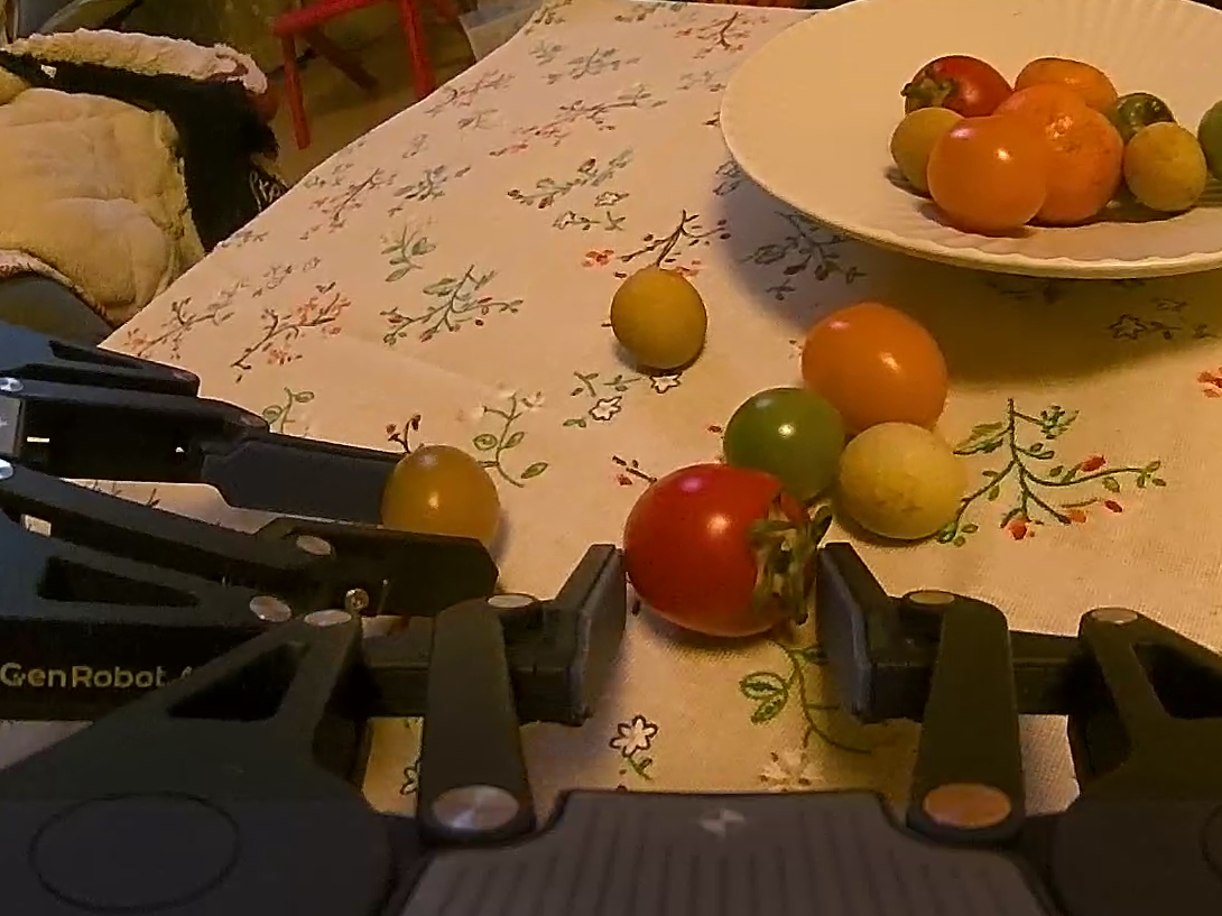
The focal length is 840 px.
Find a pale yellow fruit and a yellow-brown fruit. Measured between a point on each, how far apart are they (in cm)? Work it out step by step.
Pale yellow fruit: at (900, 480), depth ≈ 16.6 cm
Yellow-brown fruit: at (659, 317), depth ≈ 22.7 cm
Offset across the image ≈ 6.5 cm
Depth offset = 22.7 − 16.6 = 6.1 cm
Total distance = √(offset across the image² + depth offset²) = √(6.5² + 6.1²) = 8.9 cm
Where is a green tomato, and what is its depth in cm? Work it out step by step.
Pixel: (785, 441)
Opposite edges: (737, 409), (838, 464)
Span in pixels = √((838 − 737)² + (464 − 409)²) = 115 px
True span ≈ 2.5 cm
Depth = focal length × true span ÷ span in pixels = 840 × 2.5 ÷ 115 = 18.3 cm
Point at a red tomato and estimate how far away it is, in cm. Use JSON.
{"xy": [715, 547], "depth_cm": 13.7}
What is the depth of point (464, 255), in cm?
31.0
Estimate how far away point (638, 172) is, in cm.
32.3
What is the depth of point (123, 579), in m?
0.097
